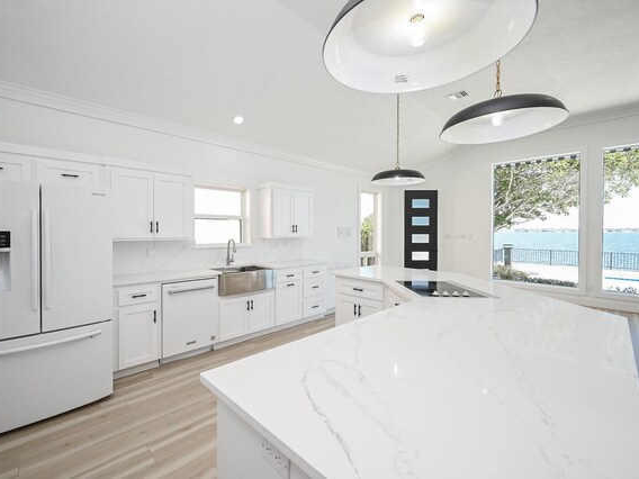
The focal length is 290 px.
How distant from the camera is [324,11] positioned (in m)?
2.48

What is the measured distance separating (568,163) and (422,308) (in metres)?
5.30

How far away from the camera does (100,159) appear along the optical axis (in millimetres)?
2598

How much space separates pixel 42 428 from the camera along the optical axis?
1935 millimetres

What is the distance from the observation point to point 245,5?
7.57ft

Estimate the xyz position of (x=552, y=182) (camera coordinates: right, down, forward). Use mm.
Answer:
(4153, -1014, 5329)

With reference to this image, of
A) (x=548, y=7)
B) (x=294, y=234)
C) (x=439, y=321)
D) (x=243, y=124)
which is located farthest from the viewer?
(x=294, y=234)

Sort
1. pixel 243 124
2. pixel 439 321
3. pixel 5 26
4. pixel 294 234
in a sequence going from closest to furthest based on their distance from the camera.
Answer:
pixel 439 321 → pixel 5 26 → pixel 243 124 → pixel 294 234

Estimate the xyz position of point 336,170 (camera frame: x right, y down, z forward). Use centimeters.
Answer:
(31, -130, 544)

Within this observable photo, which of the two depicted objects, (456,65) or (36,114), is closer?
(456,65)

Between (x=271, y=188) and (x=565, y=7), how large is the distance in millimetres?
3380

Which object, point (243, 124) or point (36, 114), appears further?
point (243, 124)

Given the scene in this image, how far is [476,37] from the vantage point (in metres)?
0.92

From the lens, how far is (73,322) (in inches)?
82.9

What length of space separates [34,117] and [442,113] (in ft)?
16.6

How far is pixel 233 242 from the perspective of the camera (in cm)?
389

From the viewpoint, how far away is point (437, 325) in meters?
1.44

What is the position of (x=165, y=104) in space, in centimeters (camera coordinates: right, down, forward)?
(-164, -144, 301)

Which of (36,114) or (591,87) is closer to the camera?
(36,114)

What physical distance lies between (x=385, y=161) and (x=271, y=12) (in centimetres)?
370

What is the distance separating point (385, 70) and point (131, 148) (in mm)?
3109

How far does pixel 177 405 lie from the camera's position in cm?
225

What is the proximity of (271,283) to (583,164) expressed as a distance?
538 cm
